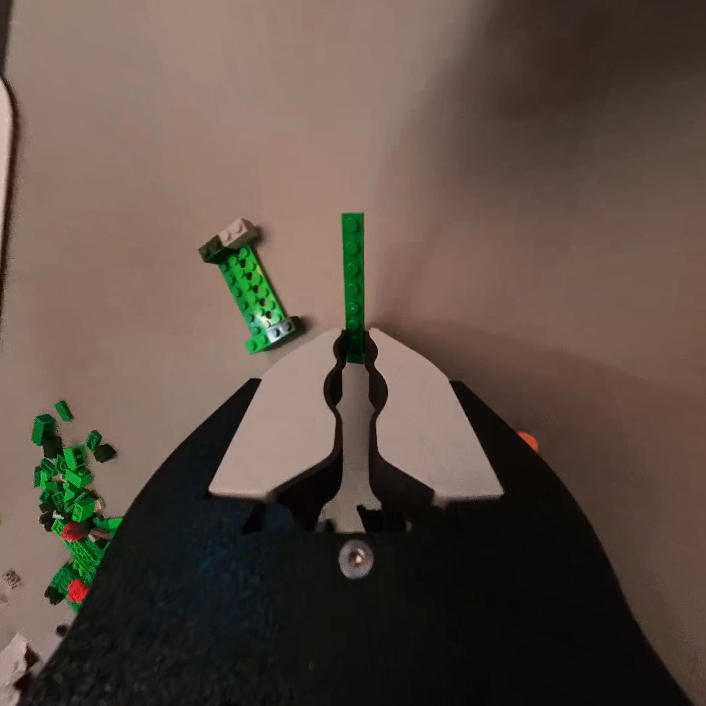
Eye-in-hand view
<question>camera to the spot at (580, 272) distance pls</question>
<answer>124 mm.</answer>
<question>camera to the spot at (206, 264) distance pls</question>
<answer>176 mm.</answer>
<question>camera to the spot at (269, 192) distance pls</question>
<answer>158 mm.</answer>
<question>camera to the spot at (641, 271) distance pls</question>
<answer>119 mm.</answer>
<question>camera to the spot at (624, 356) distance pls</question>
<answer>125 mm.</answer>
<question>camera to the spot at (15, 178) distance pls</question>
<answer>208 mm.</answer>
